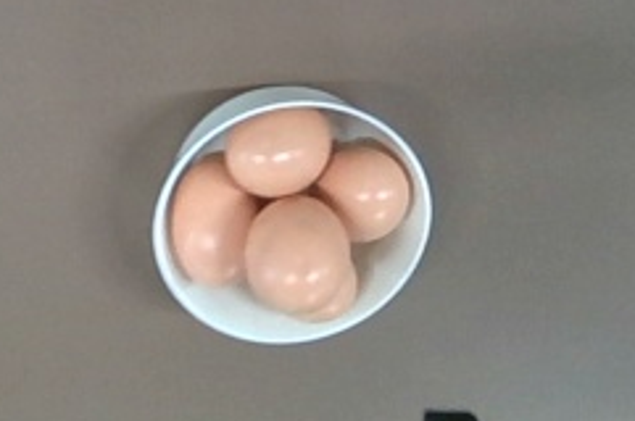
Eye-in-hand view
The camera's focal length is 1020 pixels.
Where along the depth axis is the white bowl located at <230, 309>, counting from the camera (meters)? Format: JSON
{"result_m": 0.451}
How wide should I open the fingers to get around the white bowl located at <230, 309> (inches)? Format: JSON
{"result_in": 4.5}
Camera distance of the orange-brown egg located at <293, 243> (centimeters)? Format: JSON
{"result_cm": 40.4}
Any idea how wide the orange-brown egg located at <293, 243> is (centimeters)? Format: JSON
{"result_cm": 4.1}
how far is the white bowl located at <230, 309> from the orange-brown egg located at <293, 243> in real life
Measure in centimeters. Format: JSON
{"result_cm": 6.4}
